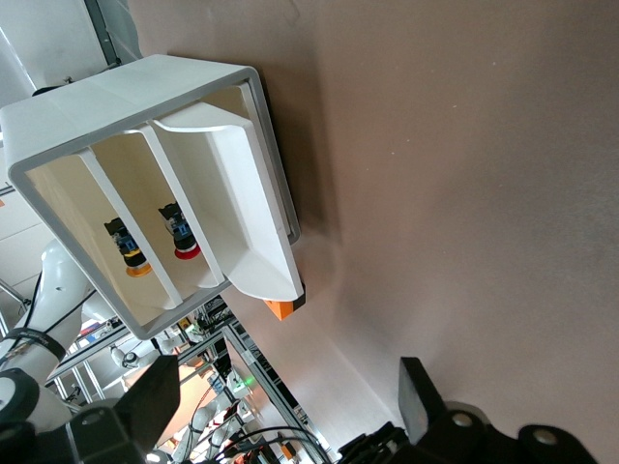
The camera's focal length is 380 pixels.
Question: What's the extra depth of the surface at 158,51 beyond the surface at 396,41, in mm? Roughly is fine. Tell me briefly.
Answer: The surface at 158,51 is 431 mm farther back.

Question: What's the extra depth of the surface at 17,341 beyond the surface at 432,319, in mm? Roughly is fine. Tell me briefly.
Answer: The surface at 17,341 is 196 mm farther back.

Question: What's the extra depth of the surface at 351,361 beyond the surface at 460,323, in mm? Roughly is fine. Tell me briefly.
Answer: The surface at 351,361 is 324 mm farther back.

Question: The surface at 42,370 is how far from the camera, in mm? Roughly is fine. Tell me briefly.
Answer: I'd estimate 634 mm.

